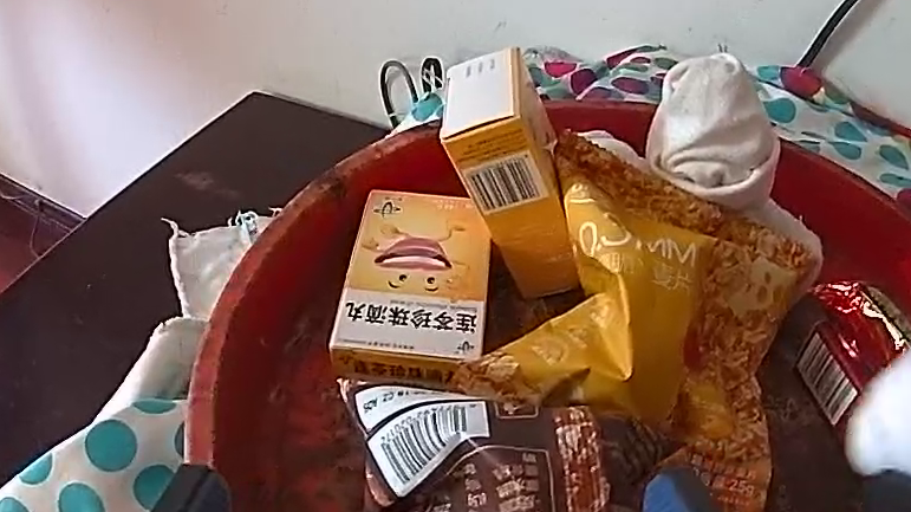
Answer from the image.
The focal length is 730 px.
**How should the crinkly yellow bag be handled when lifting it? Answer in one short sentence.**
Pinch it gently by an edge so the soft bag and its contents aren't crushed.

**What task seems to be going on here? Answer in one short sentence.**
The gripper seems to be picking up or sorting mixed items in a red basin.

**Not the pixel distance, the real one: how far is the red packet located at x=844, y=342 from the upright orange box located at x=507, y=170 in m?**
0.146 metres

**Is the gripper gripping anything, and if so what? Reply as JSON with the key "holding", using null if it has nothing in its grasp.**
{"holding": null}

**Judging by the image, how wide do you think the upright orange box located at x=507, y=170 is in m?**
0.033 metres

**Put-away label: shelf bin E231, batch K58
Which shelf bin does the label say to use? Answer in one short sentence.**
The label says to use shelf bin E231.

